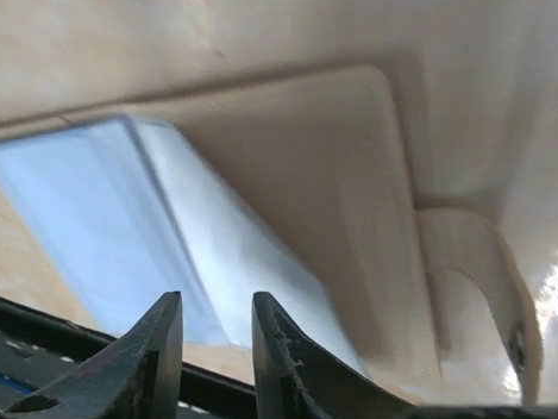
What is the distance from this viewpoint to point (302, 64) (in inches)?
4.85

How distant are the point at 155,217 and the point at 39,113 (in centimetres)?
5.2

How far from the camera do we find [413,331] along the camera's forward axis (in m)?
0.17

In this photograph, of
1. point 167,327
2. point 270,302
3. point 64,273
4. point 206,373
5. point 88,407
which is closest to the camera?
point 88,407

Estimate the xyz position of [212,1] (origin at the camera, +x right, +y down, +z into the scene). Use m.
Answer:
(-0.016, -0.049, 0.121)

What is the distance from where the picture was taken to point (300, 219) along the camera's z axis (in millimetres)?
153

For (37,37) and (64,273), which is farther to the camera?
(64,273)

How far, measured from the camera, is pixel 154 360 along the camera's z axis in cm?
9.0

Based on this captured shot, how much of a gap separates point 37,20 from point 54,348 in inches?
8.11

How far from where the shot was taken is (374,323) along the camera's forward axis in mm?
169

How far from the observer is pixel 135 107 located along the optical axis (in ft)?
0.49

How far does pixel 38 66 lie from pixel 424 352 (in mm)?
151

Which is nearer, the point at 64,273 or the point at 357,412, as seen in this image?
the point at 357,412

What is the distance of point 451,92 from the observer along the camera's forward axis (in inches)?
4.53

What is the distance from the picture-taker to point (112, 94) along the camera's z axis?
5.89 inches

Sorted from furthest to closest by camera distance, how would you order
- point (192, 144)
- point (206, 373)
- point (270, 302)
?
point (206, 373) → point (192, 144) → point (270, 302)

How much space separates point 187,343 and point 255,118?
0.354 ft

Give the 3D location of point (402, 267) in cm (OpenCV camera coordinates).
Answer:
(3.5, 1.7, 15.0)

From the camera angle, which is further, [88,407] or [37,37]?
[37,37]

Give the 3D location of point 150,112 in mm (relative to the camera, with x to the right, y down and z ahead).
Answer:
(-38, -28, 149)

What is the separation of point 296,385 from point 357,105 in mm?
70

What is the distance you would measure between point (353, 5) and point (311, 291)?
89 millimetres

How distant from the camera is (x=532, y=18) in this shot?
0.333 ft
